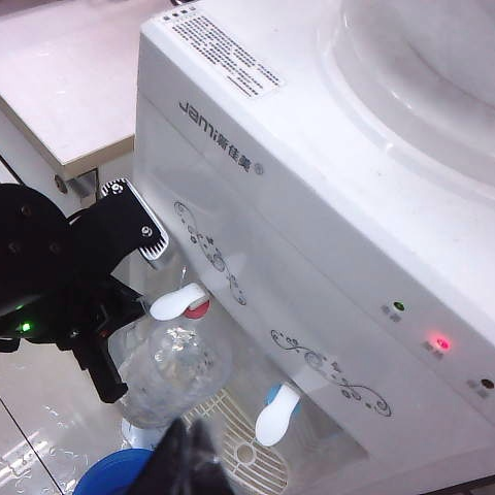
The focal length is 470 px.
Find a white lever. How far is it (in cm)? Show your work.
Position in the image: (273, 420)
Edges: (265, 408), (288, 423)
Span in the image = √((288 − 265)² + (423 − 408)²) = 27 px
Real span ≈ 1.8 cm
Distance = focal length × real span / span in the image = 470 × 1.8 / 27 = 31.3 cm
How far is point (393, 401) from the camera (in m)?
0.254
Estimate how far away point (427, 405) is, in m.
0.237
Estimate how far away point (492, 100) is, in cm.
22.0
